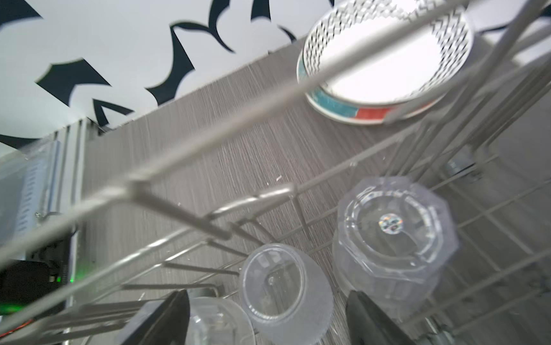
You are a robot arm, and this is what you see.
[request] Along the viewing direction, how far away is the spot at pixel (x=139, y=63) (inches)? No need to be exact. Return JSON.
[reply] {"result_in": 17}
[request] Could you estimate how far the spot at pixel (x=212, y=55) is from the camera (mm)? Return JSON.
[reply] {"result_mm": 462}
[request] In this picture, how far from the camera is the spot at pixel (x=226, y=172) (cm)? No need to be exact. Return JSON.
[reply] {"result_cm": 34}
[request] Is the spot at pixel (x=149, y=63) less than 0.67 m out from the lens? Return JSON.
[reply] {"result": true}
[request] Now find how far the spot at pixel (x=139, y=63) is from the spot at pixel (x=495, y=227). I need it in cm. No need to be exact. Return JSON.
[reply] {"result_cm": 60}
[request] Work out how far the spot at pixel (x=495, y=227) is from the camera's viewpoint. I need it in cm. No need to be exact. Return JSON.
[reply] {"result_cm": 23}
